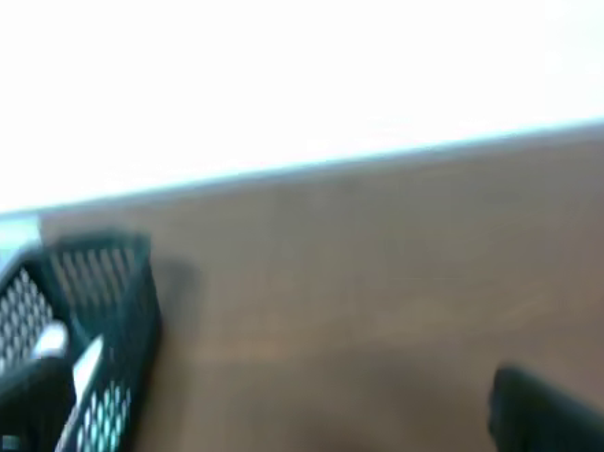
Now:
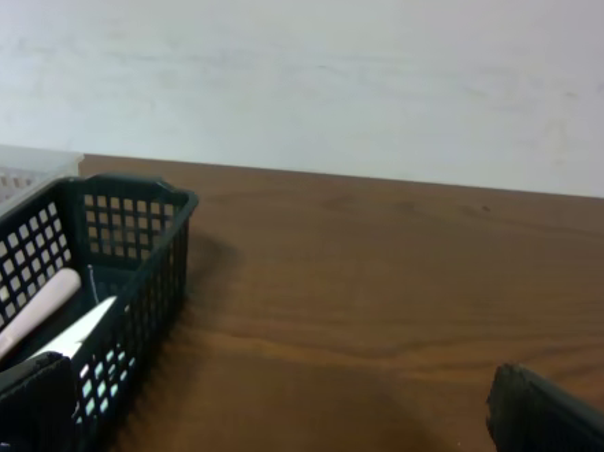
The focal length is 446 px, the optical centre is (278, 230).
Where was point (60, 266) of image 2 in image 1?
[46, 322]
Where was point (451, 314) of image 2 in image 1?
[394, 282]
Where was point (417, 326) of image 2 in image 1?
[366, 300]
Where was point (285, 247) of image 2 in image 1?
[244, 254]
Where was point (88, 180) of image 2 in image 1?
[48, 247]
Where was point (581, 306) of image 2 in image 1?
[503, 247]
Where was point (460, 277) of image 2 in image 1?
[400, 245]
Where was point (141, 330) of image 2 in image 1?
[130, 364]
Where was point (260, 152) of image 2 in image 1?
[206, 167]
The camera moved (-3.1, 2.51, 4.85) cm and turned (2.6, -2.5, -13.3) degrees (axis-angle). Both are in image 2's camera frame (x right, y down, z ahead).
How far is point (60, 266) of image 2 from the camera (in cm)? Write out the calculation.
In image 1: (46, 322)
Lens distortion: small
Without the rotation = (46, 322) rotated by (-2.6, 2.5, 13.3) degrees = (52, 288)
Parallax in y = 288 − 266 = 22 px
Pixels from centre = 288 − 230 = 58 px
Depth = (focal length × move down − pixels from centre × move ahead) ÷ parallax = (446 × 2.51 − 58 × 4.85) ÷ 22 = (1119.46 − 281.3) ÷ 22 = 838.16 ÷ 22 = 38.1 cm
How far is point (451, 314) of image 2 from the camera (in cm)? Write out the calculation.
In image 1: (394, 282)
Lens distortion: small
Without the rotation = (394, 282) rotated by (-2.6, 2.5, 13.3) degrees = (398, 331)
Parallax in x = 398 − 451 = -53 px
Pixels from centre = 398 − 278 = 120 px
Depth = (focal length × move right − pixels from centre × move ahead) ÷ parallax = (446 × (-3.1) − 120 × 4.85) ÷ (-53) = (-1382.6 − 582) ÷ (-53) = -1964.6 ÷ (-53) = 37.1 cm
